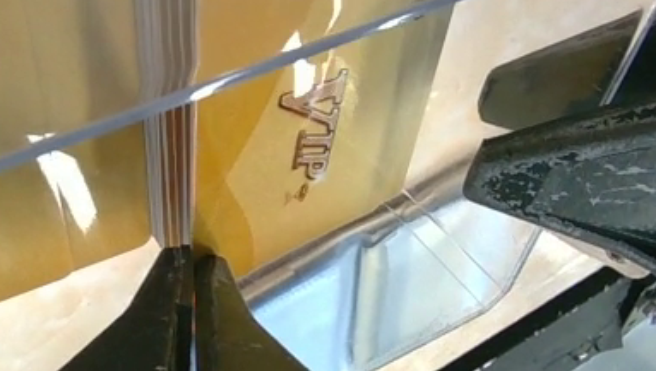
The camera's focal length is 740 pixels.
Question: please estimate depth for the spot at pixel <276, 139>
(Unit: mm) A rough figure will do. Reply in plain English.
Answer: Maybe 134 mm.

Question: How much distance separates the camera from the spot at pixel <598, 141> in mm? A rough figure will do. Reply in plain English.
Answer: 128 mm.

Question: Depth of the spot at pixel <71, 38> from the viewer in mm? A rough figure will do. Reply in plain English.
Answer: Around 115 mm.

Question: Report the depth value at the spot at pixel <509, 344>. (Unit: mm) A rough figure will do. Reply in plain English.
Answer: Somewhere near 462 mm.

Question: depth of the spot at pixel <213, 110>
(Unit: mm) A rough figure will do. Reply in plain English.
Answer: It's 118 mm away.

